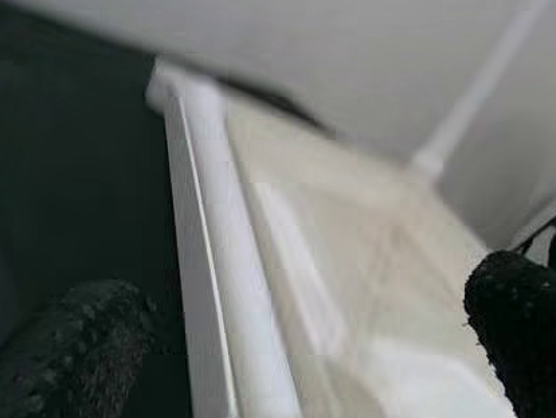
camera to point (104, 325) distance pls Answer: approximately 7.9 centimetres
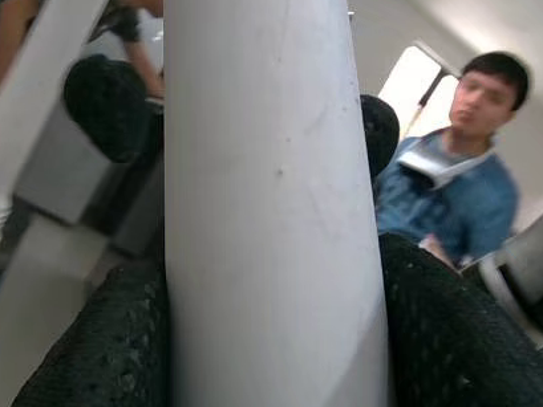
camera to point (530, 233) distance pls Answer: approximately 31.8 centimetres
